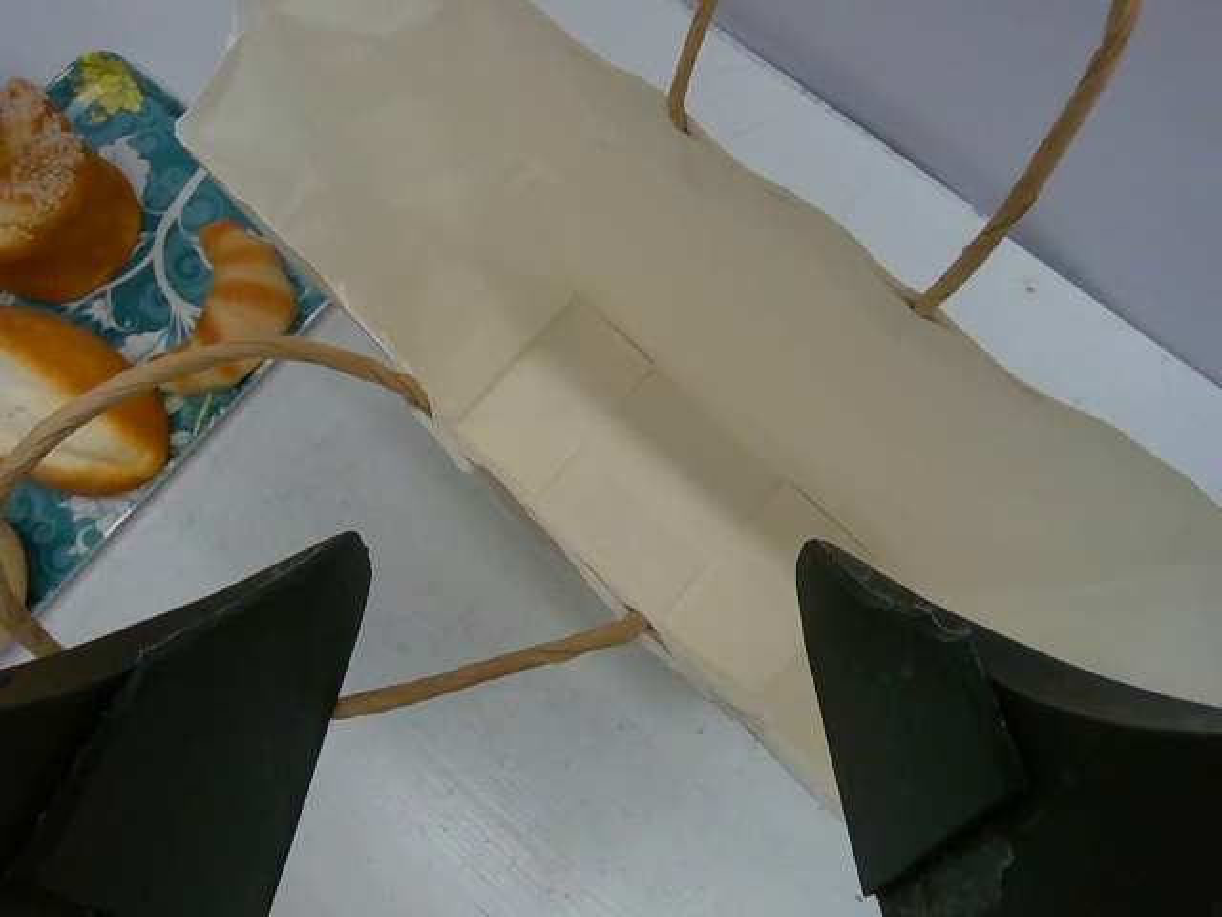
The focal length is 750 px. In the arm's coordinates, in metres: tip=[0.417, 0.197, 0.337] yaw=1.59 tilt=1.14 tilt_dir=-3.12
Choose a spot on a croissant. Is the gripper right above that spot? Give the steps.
Croissant: pixel (252, 297)
Going straight down, the gripper lands at: (603, 624)
Gap right in the picture ≈ -0.215 m
Gap up in the picture ≈ 0.193 m
Picture right, in the arm's axes = (cos(yaw), sin(yaw)) = (cos(1.59), sin(1.59)) = (-0.019, 1.000)
Picture up, in the arm's axes = (-sin(yaw), cos(yaw)) = (-1.000, -0.019)
Move = gap right × picture right + gap up × picture up = -0.215 × (-0.019, 1.000) + 0.193 × (-1.000, -0.019) = (-0.189, -0.219) m
Target = tip + move = (0.417, 0.197) + (-0.189, -0.219) = (0.228, -0.022) m
Length of the move = √((-0.189)² + (-0.219)²) = 0.289 m
Lined up (within 0.02 m)? 0.289 ≥ 0.02, so no
